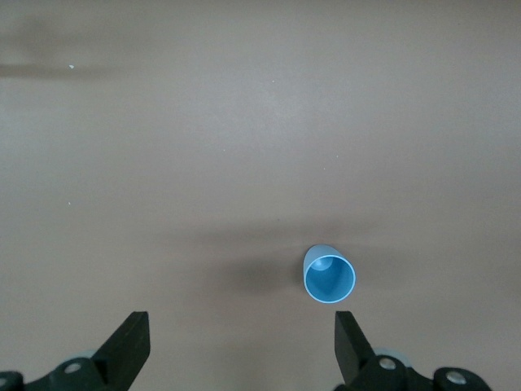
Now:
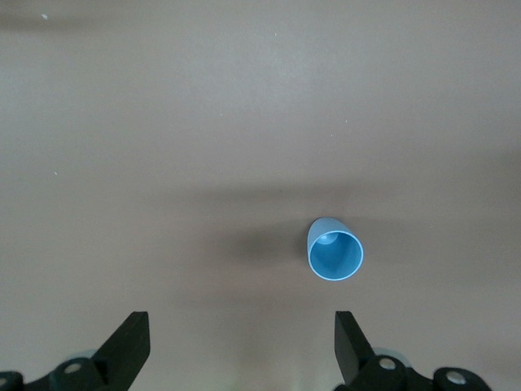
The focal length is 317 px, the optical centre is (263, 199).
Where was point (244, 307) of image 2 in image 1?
[243, 333]
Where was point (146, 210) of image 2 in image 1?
[152, 238]
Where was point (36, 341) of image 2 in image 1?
[35, 370]
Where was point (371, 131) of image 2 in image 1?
[360, 165]
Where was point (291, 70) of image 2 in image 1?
[286, 111]
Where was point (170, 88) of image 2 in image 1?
[179, 127]
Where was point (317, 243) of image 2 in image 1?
[312, 268]
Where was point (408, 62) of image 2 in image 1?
[390, 105]
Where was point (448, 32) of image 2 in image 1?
[423, 80]
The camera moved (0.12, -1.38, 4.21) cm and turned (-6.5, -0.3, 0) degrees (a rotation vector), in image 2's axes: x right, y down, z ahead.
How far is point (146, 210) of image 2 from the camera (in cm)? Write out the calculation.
In image 1: (152, 238)
Lens distortion: small
With the camera's turn undone = (152, 238) rotated by (6.5, 0.3, 0) degrees = (155, 202)
Shift in x = 155 - 146 = 9 px, too small to triangulate
Depth by eye: about 55.0 cm
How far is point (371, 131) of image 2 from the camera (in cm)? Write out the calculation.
In image 1: (360, 165)
Lens distortion: small
With the camera's turn undone = (360, 165) rotated by (6.5, 0.3, 0) degrees = (364, 128)
Shift in x = 364 - 371 = -7 px, too small to triangulate
Depth by eye: about 50.2 cm
